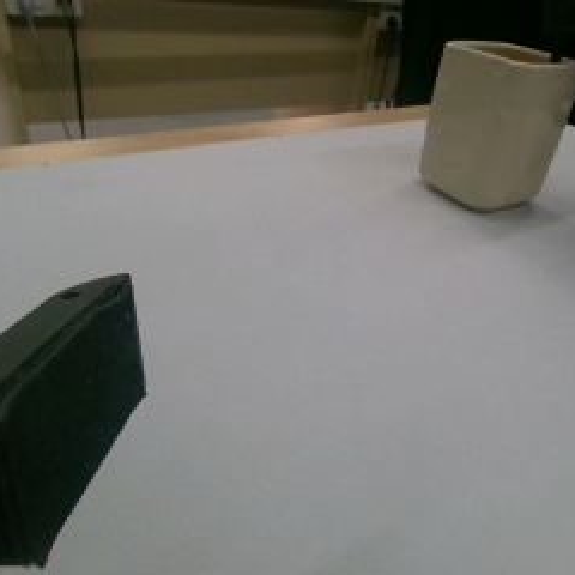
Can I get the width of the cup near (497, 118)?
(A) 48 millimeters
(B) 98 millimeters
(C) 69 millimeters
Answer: B
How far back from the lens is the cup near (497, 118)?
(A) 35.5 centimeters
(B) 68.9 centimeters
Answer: A
